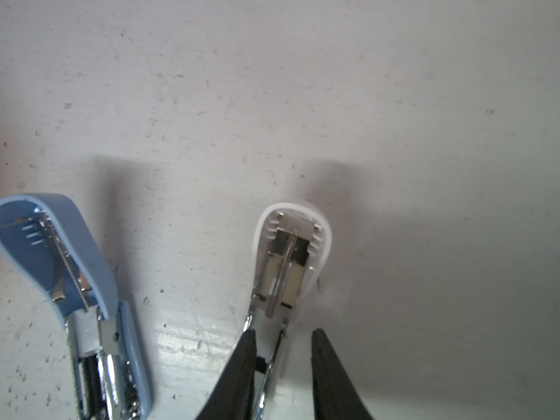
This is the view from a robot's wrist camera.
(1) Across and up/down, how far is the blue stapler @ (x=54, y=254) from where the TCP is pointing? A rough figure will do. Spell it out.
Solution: Left by ten centimetres and up by two centimetres.
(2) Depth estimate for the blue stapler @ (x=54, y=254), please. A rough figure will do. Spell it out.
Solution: Eleven centimetres.
